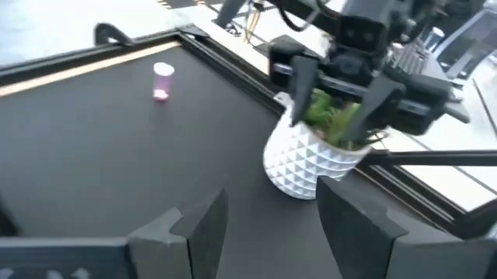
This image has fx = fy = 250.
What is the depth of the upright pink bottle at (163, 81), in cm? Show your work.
True span ≈ 6.7 cm
Edge pixels: (163, 62), (163, 101)
Span in the image = 101 − 62 = 39 px
Distance = focal length × true span / span in the image = 250 × 6.7 / 39 = 42.9 cm
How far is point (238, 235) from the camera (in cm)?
32.8
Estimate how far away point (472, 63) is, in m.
2.442
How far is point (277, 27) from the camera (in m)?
3.054
